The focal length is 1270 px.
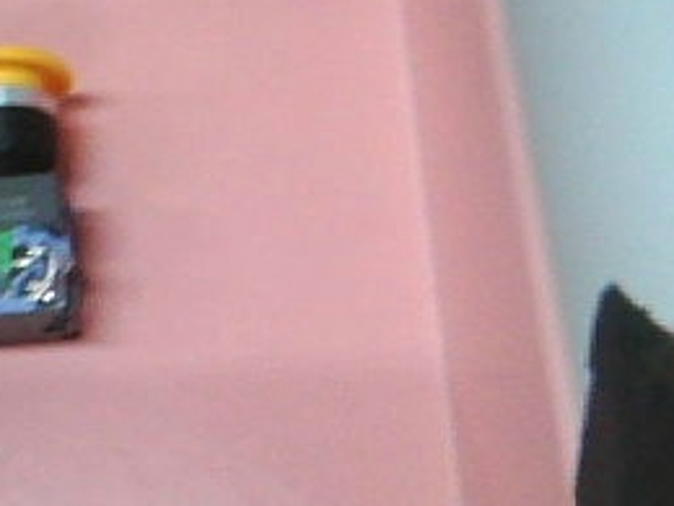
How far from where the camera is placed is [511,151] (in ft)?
0.843

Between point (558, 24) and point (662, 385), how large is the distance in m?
0.295

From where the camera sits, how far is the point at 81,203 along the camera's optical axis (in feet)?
1.172

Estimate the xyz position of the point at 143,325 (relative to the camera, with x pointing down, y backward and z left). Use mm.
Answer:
(20, -344, 51)

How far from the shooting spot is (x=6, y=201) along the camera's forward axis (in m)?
0.323

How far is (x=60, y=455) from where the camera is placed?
1.079 ft

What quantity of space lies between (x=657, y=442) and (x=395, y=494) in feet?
0.737

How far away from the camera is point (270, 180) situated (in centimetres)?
36.2

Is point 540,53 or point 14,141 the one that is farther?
point 540,53

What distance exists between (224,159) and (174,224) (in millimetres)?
24

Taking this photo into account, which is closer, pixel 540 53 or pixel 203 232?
pixel 203 232

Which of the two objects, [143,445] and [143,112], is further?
[143,112]

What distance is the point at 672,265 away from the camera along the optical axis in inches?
14.21

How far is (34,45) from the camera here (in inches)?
14.80

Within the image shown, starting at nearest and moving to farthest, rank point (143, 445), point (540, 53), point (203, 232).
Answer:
point (143, 445) → point (203, 232) → point (540, 53)

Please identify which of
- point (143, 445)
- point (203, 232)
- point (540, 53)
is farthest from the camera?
point (540, 53)

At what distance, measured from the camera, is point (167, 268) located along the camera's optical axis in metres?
0.351

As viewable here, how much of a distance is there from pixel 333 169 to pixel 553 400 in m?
0.141

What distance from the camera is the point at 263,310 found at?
0.346m

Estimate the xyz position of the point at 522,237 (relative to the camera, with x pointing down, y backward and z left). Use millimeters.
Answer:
(-3, -253, -35)

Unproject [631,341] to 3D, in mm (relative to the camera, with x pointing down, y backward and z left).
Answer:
(7, -113, -24)

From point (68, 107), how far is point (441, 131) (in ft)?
0.370
